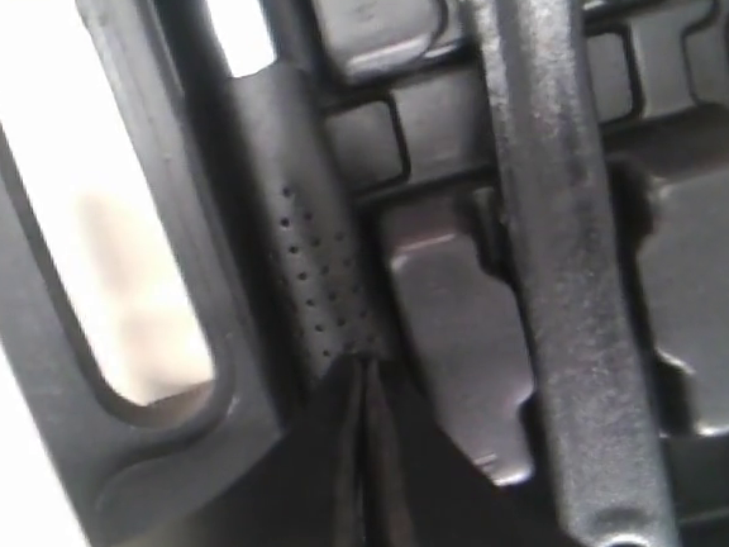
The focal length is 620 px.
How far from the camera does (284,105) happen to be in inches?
4.55

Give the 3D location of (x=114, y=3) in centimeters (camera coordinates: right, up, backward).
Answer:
(-4.4, 4.7, -10.7)

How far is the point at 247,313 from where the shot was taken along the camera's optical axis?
0.121 m

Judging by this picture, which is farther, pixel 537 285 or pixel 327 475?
pixel 537 285

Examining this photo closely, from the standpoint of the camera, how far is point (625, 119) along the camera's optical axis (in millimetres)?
126

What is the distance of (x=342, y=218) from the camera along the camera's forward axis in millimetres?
121

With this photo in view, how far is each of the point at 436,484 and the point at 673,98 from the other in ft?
0.304

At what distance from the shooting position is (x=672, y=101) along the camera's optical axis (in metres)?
0.124

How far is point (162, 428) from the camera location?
12.7 cm

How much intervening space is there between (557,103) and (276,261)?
0.060m

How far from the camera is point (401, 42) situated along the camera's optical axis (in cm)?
11.2

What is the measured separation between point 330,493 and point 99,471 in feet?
0.255

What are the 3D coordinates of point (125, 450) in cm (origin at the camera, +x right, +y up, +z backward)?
(-4.9, -3.6, -12.8)

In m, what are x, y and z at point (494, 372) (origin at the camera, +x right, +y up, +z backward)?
(0.025, -0.019, -0.121)

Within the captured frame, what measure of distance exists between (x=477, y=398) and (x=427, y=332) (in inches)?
0.65

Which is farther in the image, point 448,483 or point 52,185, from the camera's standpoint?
point 52,185

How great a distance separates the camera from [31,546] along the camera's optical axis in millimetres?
168

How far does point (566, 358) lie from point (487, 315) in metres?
0.017

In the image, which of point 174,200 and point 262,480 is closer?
point 262,480

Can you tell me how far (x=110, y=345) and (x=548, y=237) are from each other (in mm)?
102

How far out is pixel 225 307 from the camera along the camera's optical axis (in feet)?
0.397
